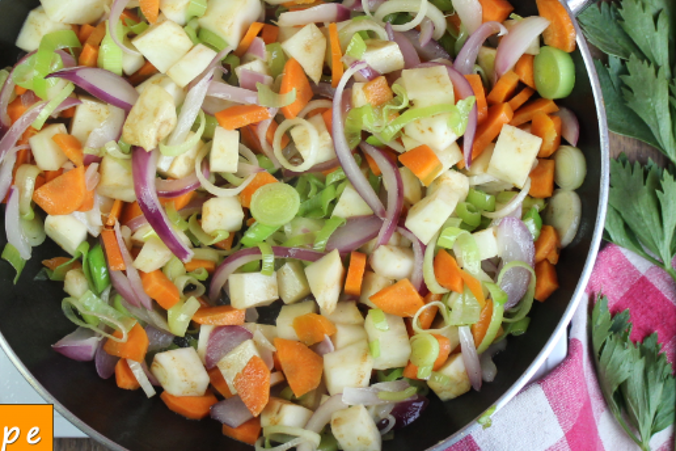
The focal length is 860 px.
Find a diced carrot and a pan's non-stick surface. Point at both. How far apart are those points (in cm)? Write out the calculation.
Diced carrot: pixel (299, 366), depth ≈ 37.3 cm
Pan's non-stick surface: pixel (38, 302), depth ≈ 39.7 cm
Difference across the image ≈ 12.2 cm
Depth difference = 39.7 - 37.3 = 2.4 cm
Total distance = sqrt(difference across the image^2 + depth difference^2) = sqrt(12.2^2 + 2.4^2) = 12.4 cm
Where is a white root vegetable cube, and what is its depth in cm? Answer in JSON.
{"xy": [74, 0], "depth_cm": 37.4}
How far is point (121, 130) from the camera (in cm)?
37.9
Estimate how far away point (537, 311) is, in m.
0.379
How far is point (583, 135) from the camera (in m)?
0.373
